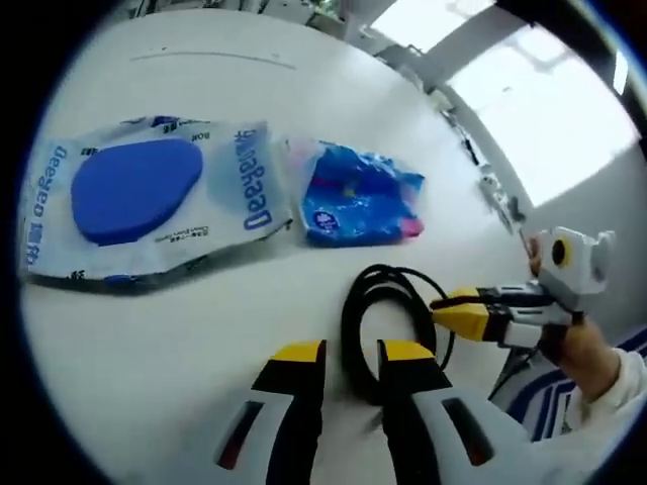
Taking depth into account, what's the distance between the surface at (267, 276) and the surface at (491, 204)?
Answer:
0.751 m
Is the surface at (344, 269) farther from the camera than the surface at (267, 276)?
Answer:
yes
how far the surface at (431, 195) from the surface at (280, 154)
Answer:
0.227 m
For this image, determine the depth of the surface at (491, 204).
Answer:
0.601 m
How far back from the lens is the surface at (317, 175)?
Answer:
0.140 m
